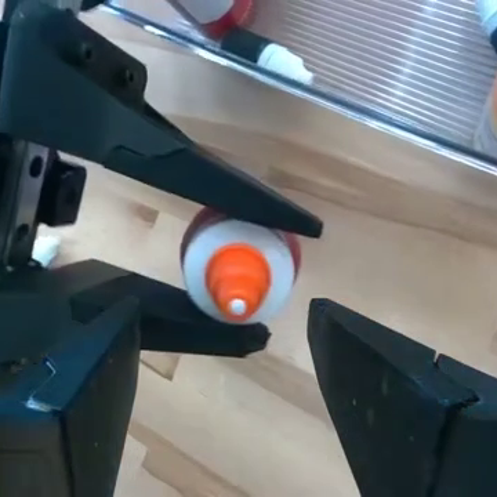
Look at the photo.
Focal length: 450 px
> I'd like to know the vertical offset, gripper frame, from my fingers' line to the cap @ column 238, row 276. (in centimeters)
up by 1.2
